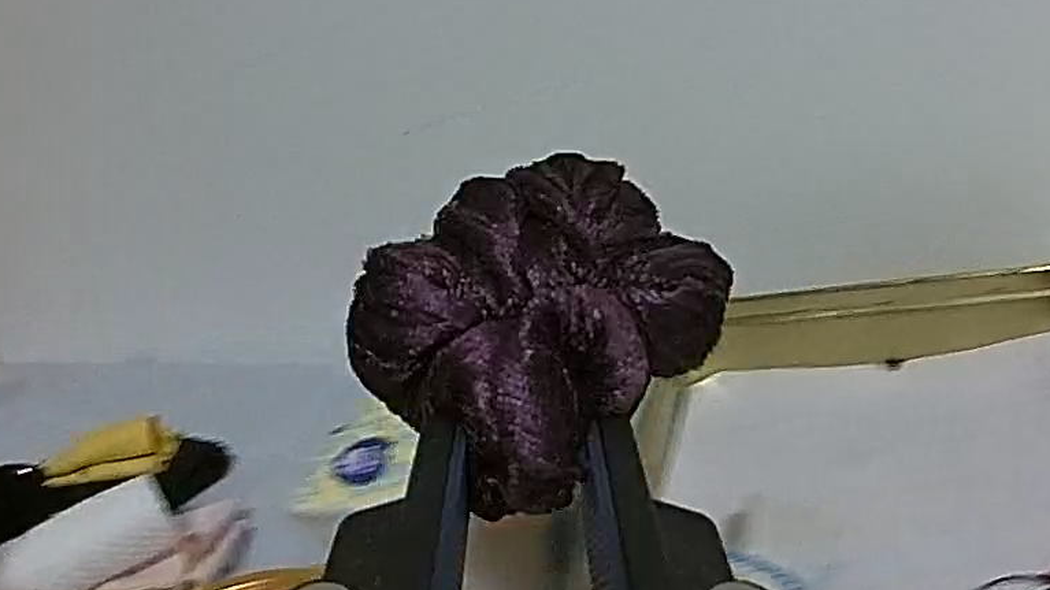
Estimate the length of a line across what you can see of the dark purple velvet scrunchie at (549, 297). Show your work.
Real size ≈ 4.2 cm
Edge pixels: (434, 230), (627, 412)
Size in the image = √((627 − 434)² + (412 − 230)²) = 265 px
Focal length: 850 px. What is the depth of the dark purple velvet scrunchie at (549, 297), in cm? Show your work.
Depth = focal length × real size / size in the image = 850 × 4.2 / 265 = 13.5 cm
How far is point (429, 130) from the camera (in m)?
0.42
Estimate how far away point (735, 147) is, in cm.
38.5
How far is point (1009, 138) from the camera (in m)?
0.35
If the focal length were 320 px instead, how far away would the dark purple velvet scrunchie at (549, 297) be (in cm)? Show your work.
Depth = focal length × real size / size in the image = 320 × 4.2 / 265 = 5.1 cm
